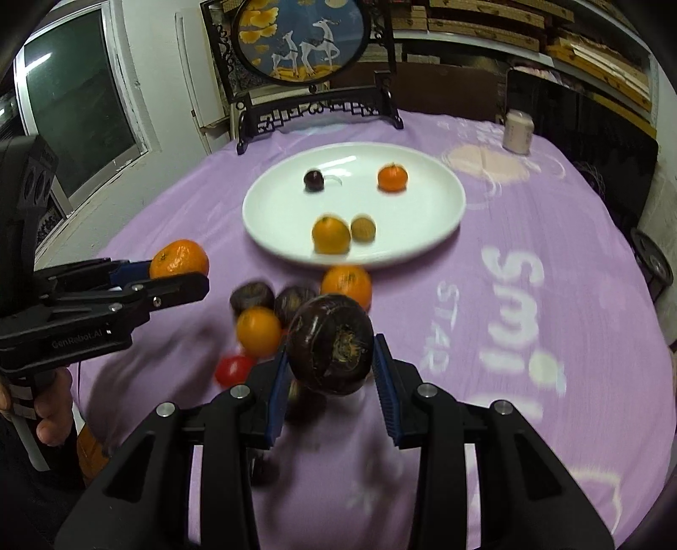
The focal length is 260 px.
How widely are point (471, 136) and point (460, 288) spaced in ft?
1.483

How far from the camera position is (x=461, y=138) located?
0.457 metres

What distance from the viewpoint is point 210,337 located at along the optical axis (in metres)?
0.207

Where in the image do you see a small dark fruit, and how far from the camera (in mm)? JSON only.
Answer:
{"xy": [314, 180], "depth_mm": 315}

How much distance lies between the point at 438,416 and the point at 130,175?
1.485 meters

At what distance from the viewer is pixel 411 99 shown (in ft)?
3.171

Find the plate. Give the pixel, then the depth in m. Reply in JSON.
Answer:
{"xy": [275, 228], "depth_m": 0.285}

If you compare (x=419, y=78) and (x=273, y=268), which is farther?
(x=419, y=78)

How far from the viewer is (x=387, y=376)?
3.37 inches

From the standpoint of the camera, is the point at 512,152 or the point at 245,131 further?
the point at 245,131

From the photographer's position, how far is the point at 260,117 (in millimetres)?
539

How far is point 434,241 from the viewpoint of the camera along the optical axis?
0.676 feet

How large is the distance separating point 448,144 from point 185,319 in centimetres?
52.1

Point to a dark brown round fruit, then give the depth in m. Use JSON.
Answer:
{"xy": [332, 344], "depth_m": 0.102}

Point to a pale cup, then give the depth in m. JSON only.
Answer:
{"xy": [517, 131], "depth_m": 0.368}

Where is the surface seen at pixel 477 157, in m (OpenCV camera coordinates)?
(0.254, -0.213, 0.380)

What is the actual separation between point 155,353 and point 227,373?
0.104 metres

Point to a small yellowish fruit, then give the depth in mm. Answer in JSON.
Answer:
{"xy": [363, 228], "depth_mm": 243}

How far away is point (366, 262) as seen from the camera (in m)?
0.202

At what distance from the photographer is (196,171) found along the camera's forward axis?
49.6 centimetres

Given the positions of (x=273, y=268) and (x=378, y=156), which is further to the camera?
(x=378, y=156)

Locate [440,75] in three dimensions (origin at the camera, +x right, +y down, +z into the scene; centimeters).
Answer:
(47.0, -89.6, 83.2)
